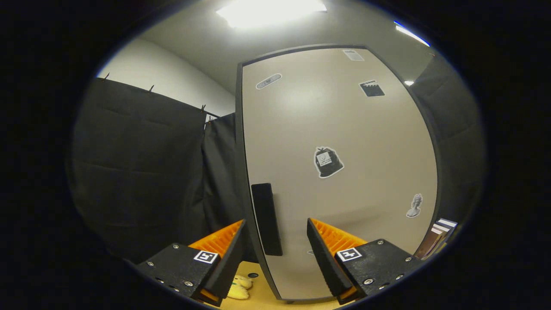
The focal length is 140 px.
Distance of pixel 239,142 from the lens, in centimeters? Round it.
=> Depth: 25 cm.
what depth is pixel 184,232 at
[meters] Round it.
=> Pixel 184,232 sits about 0.71 m away.
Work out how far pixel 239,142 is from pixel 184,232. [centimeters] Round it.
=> 99 cm
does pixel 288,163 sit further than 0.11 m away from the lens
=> yes
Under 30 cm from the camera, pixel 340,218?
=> yes
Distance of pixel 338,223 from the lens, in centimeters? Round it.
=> Its depth is about 18 cm.
